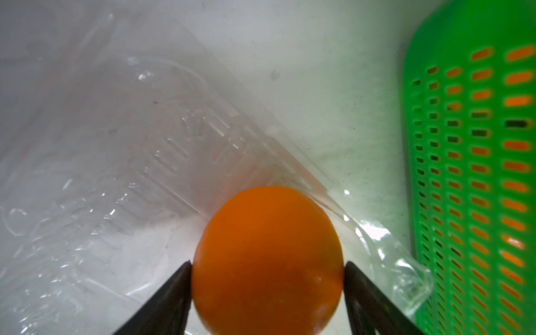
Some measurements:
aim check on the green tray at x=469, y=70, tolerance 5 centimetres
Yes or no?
No.
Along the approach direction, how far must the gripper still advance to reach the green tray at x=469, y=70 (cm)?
About 2.3 centimetres, forward only.
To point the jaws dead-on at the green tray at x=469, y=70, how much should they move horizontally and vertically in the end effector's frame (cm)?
Shift 8.4 centimetres to the right and 8.5 centimetres up.
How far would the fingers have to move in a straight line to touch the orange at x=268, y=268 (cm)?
The gap is 2.0 centimetres.
